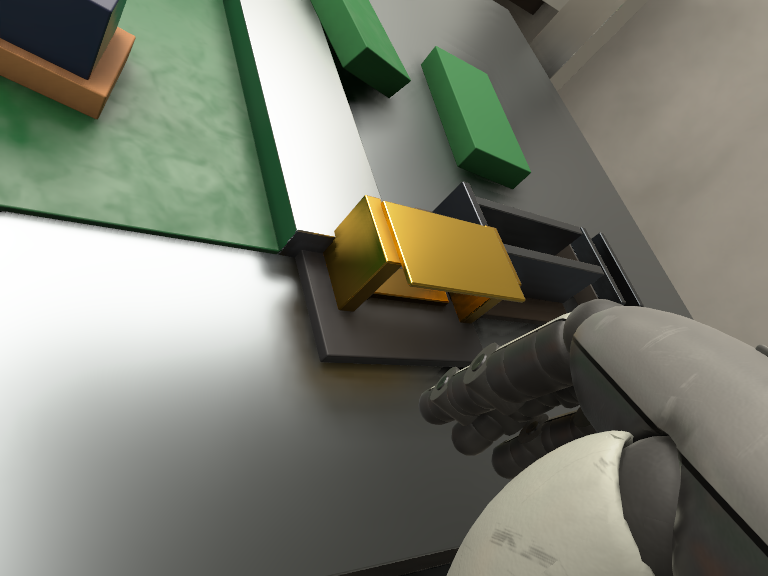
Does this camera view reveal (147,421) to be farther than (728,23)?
No

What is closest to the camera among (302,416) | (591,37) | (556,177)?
(302,416)

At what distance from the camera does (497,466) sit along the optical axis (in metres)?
0.18

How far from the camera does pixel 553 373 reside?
4.88 inches

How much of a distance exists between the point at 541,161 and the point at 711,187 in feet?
3.96

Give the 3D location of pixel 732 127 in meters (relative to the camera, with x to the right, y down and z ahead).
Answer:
(1.177, -0.542, 2.014)

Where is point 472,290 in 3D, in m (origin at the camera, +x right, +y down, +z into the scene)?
(0.085, 0.002, 0.574)

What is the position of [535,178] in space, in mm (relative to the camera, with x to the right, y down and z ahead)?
(279, -202, 1097)

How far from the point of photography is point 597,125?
2.42 metres

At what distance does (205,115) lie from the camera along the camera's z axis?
0.64 metres

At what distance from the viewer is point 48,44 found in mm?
502

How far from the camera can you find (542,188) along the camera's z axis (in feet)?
3.58

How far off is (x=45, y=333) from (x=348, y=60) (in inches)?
21.87

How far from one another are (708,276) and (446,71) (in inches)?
57.34

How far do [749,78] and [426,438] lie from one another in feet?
6.63

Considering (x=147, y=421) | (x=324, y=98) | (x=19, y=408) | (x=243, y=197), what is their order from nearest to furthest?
(x=19, y=408) < (x=147, y=421) < (x=243, y=197) < (x=324, y=98)

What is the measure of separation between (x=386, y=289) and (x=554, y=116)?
91.9 centimetres

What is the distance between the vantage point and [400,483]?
1.744 feet

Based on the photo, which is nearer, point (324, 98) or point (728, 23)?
point (324, 98)

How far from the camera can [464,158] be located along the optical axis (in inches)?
36.51

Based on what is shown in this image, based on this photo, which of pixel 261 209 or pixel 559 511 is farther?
pixel 261 209

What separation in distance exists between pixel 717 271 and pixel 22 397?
211.0 cm

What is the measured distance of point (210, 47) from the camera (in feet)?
2.36
